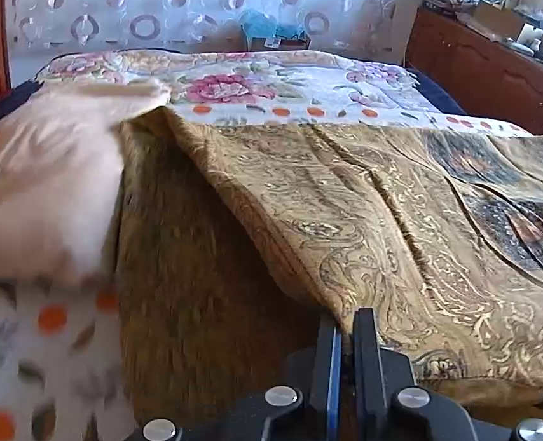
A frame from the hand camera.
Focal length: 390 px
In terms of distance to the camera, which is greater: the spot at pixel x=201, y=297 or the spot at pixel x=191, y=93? spot at pixel x=191, y=93
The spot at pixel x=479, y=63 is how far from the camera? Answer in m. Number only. 1.642
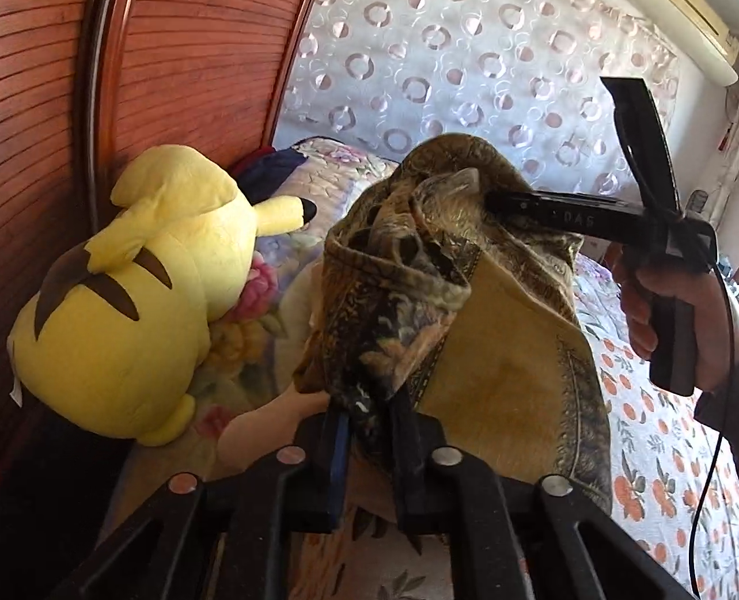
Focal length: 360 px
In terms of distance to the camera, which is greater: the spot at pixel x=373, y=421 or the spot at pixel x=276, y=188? spot at pixel x=276, y=188
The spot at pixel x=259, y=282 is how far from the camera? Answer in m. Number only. 0.506
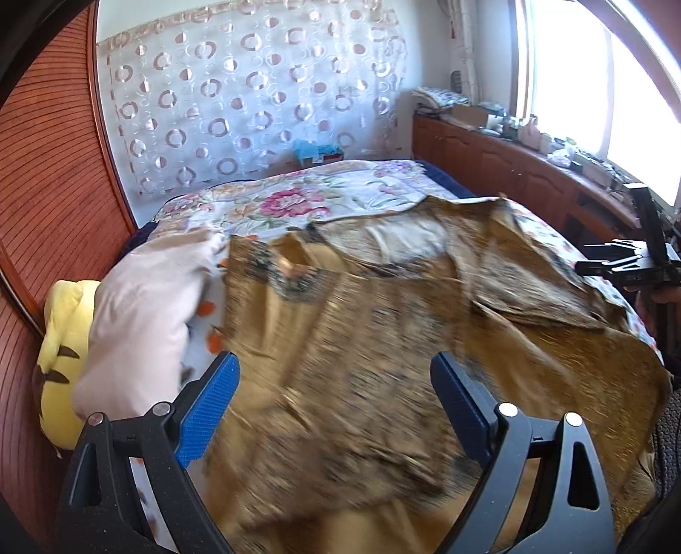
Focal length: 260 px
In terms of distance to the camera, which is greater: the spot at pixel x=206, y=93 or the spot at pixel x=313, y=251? spot at pixel x=206, y=93
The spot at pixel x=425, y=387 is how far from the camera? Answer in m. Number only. 0.176
